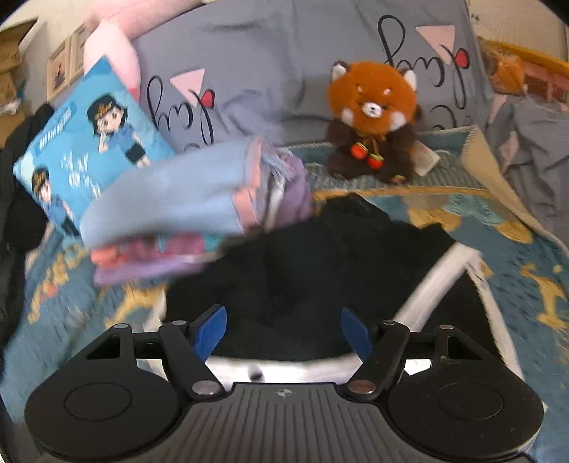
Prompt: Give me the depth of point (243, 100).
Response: 0.526 m

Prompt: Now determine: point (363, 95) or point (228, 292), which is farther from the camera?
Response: point (363, 95)

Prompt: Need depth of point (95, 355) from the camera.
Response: 0.061 m

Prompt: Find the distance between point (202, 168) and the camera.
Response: 0.361 m

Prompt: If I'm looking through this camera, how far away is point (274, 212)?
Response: 0.371 m

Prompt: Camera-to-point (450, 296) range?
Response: 0.239 m

